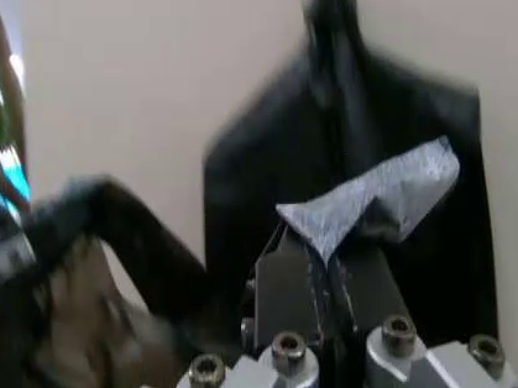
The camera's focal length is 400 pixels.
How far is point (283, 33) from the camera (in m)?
0.513
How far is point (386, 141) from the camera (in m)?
0.437
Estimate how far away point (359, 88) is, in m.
0.450
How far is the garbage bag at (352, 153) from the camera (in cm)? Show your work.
Real size ≈ 30.4 cm
Endpoints: (204, 161), (480, 147)
Size in the image = sqrt((480 - 204)^2 + (161 - 147)^2) = 276 px
Distance from the camera = focal length * real size / size in the image = 400 * 30.4 / 276 = 44.1 cm
